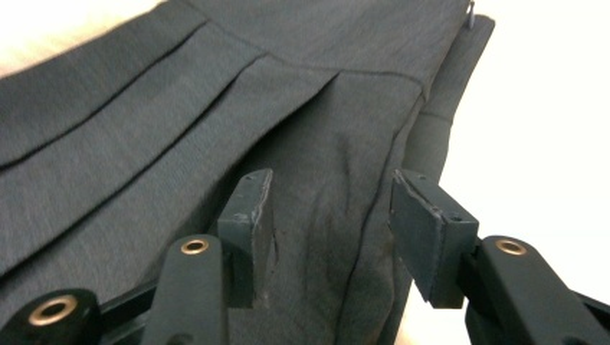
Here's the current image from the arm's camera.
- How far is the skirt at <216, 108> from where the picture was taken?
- Around 17.9 centimeters.
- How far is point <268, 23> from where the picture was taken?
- Around 22.1 centimeters.
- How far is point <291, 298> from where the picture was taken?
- Around 10.4 centimeters.
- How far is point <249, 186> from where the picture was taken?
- Around 9.0 centimeters.
